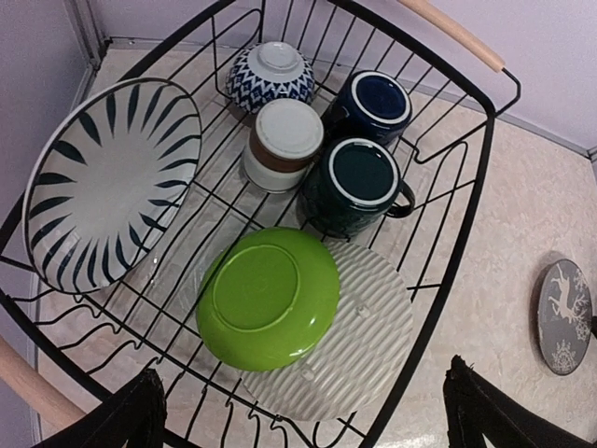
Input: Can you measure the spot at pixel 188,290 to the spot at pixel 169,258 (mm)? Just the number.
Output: 42
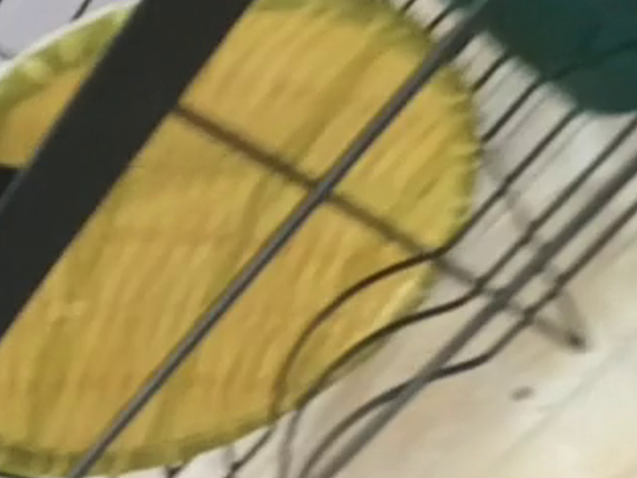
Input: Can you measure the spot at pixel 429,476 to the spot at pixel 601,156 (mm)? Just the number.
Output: 107
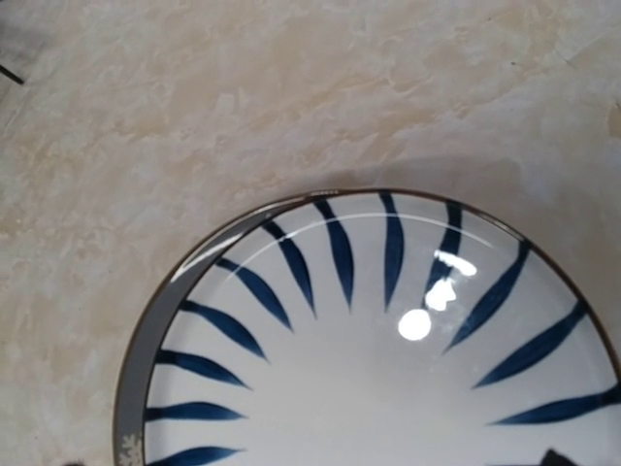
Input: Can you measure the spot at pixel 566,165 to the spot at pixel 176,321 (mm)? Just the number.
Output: 196
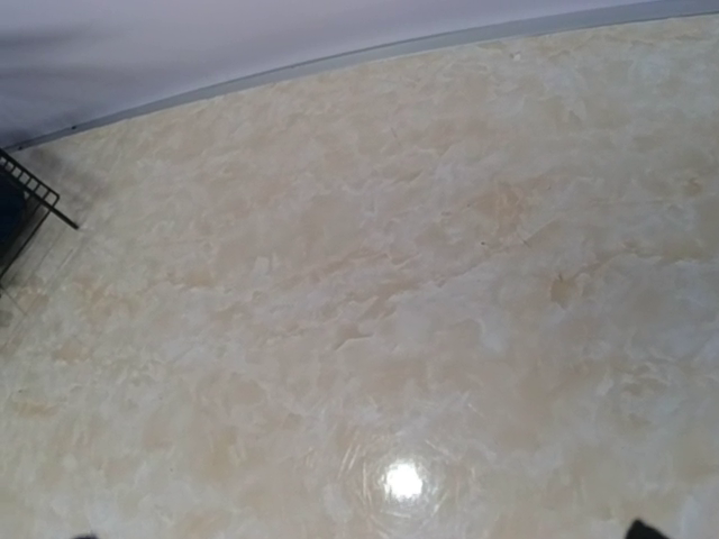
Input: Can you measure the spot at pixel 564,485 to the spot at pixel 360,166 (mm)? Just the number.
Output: 273
